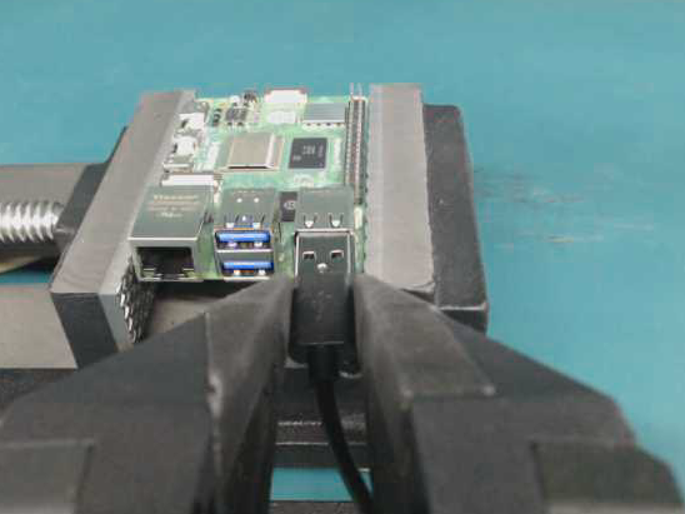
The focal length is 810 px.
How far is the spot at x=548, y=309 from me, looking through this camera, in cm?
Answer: Depth: 24 centimeters.
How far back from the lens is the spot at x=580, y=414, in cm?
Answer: Depth: 8 centimeters.
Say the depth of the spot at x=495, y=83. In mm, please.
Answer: Roughly 358 millimeters from the viewpoint.
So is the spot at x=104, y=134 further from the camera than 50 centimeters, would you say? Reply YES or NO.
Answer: NO
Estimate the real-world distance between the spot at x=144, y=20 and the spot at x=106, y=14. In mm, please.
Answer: About 24 millimeters, straight-line.
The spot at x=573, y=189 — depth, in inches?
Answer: Depth: 11 inches.
